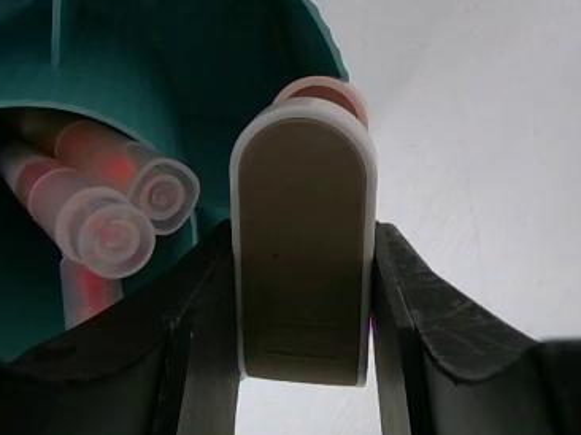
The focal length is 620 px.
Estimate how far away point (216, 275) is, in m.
0.109
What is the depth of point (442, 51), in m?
0.260
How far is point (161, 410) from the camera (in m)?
0.076
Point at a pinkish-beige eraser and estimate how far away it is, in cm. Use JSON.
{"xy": [302, 200], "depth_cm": 11.4}
